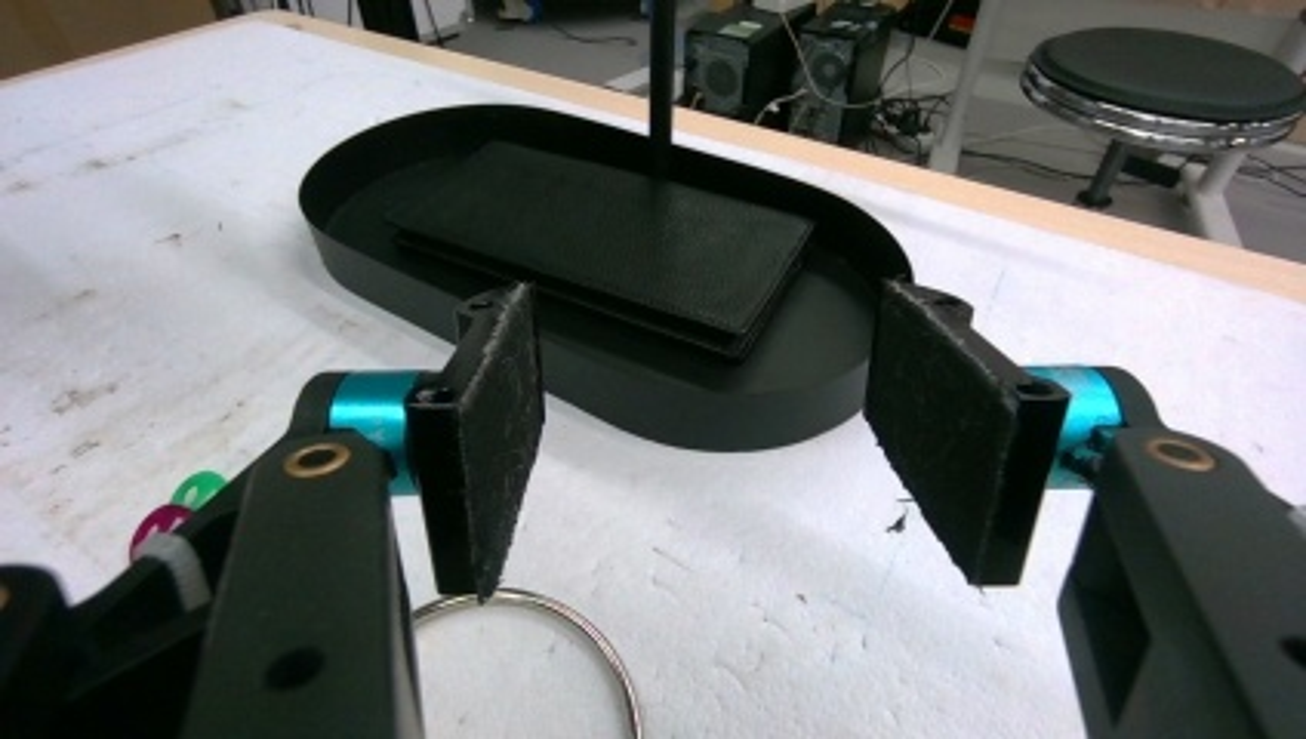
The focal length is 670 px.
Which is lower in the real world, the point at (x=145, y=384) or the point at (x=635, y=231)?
The point at (x=145, y=384) is lower.
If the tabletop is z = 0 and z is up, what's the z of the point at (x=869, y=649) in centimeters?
It's 0.0 centimeters up.
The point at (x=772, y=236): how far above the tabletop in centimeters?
Its height is 2.2 centimeters.
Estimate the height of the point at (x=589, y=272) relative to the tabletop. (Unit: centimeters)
It's 2.0 centimeters up.
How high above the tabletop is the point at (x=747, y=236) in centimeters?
Its height is 2.1 centimeters.
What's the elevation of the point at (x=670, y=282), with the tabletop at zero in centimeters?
It's 2.0 centimeters up.
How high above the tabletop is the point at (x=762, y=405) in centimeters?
Its height is 2.5 centimeters.
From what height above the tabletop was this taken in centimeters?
The camera is at 18.3 centimeters.
